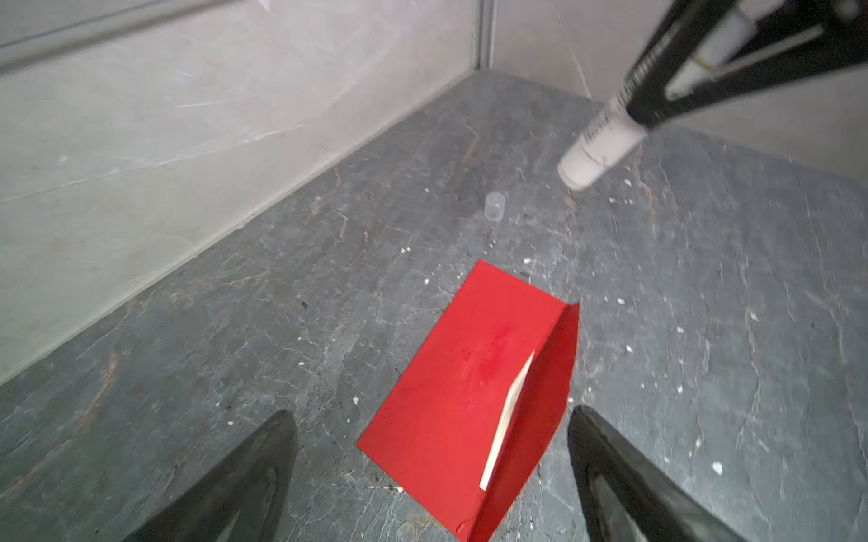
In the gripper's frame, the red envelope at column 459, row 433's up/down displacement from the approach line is 15.8 cm down.
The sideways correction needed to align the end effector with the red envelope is 2.5 cm to the right.
